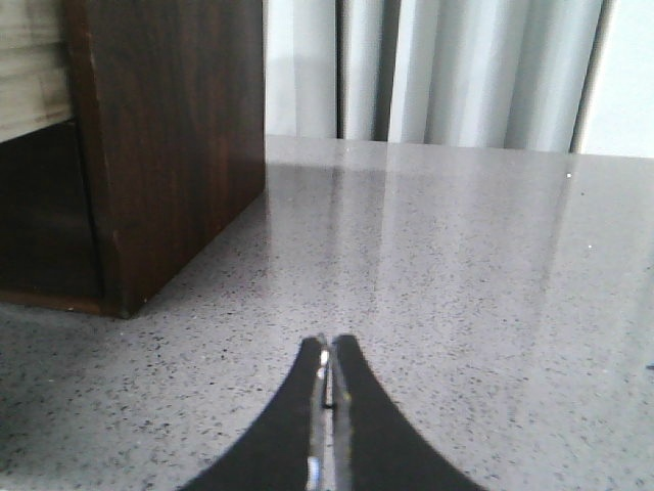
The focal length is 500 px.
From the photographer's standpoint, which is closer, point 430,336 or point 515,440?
point 515,440

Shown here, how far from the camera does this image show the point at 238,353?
267 mm

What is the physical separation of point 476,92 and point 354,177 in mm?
251

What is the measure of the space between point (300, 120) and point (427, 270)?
1.442ft

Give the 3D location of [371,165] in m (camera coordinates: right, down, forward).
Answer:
(0.050, -0.086, 0.618)

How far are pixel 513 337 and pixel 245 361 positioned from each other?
0.152 metres

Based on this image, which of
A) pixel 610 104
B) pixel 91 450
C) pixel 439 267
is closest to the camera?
pixel 91 450

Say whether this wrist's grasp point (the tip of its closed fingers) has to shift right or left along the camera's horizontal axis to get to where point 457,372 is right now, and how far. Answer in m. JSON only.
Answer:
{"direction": "right", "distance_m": 0.064}

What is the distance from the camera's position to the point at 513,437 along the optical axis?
21.9cm

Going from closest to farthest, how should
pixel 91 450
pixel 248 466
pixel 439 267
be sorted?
pixel 248 466
pixel 91 450
pixel 439 267

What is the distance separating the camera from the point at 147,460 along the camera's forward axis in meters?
0.202

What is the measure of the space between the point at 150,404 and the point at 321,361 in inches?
6.44

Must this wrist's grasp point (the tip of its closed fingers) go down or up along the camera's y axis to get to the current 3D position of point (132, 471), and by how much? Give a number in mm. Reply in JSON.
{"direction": "down", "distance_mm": 61}

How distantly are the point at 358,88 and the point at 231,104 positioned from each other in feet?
1.146

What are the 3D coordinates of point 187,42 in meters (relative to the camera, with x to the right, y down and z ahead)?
(-0.091, -0.121, 0.318)

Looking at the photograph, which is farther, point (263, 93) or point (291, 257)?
point (263, 93)

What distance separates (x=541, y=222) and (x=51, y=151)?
391 millimetres

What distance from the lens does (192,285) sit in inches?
13.00

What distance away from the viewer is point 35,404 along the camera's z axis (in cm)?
22.9

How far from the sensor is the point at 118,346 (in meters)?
0.270

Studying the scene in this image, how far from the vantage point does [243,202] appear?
45.6 centimetres

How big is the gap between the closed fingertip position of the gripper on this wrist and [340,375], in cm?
2.5

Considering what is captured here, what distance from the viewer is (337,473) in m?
0.093

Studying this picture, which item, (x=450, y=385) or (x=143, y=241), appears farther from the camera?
(x=143, y=241)

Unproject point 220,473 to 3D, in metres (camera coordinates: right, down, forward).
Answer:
(-0.014, 0.031, 0.066)

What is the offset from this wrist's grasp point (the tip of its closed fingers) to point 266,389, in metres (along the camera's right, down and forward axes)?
(-0.032, 0.043, 0.125)

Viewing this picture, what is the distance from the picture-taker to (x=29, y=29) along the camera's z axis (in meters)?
0.214
